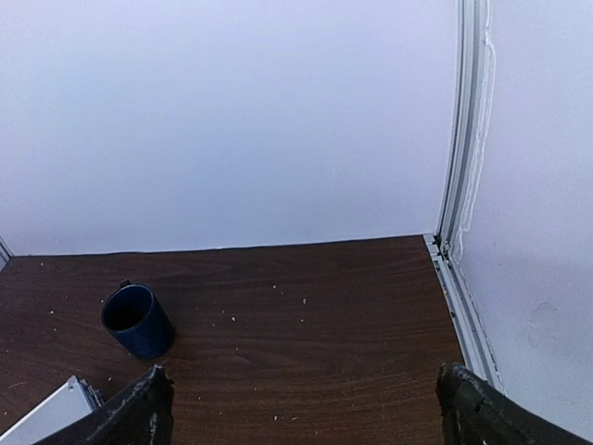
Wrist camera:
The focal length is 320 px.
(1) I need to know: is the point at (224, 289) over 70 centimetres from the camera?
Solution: No.
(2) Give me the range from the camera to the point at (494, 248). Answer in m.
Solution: 0.392 metres.
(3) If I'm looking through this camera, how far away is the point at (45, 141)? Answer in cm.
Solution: 45.3 centimetres.
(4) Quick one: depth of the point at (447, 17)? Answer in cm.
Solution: 33.7 centimetres.
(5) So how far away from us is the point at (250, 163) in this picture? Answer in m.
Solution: 0.489 metres.
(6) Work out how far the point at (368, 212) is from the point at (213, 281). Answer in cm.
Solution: 29.4 centimetres.
